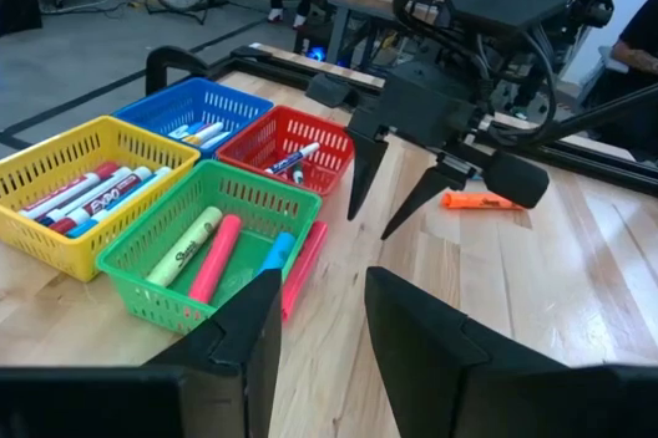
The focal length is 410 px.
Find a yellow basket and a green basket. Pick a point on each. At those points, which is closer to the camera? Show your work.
Yellow basket: at (4, 187), depth: about 30.9 cm
Green basket: at (276, 208), depth: about 35.7 cm
Depths: 30.9 < 35.7
Closer to the camera: yellow basket
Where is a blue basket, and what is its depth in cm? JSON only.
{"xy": [195, 101], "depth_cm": 51.5}
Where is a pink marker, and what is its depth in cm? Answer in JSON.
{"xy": [203, 288], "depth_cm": 29.9}
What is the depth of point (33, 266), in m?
0.307
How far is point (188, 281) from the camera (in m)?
0.320
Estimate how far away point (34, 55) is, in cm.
283.0
